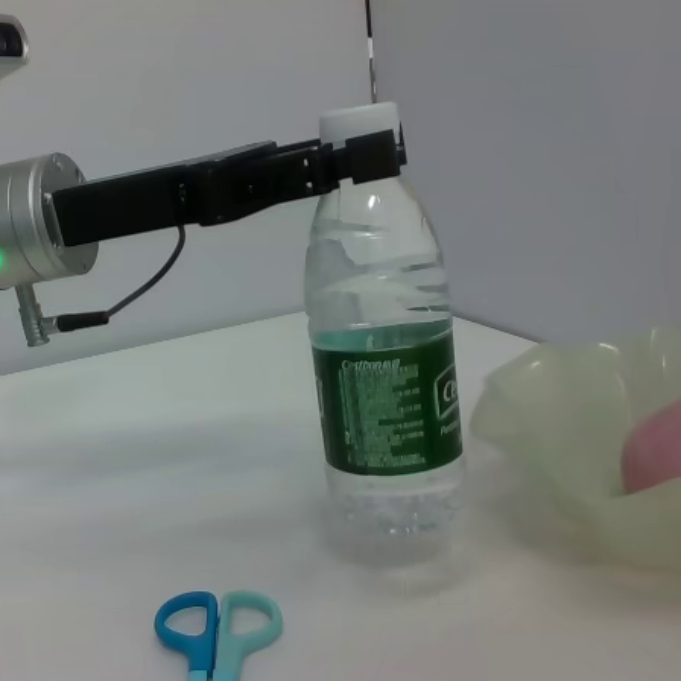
[request] Tell me how wide the bottle is. Answer in mm. Tell me briefly.
[reply] Probably around 59 millimetres.
[request] How much length does the bottle have in mm? Tell me briefly.
[reply] Roughly 158 millimetres.
[request] Need depth of the bottle from the camera. Answer in mm. Tell me briefly.
[reply] 389 millimetres from the camera.
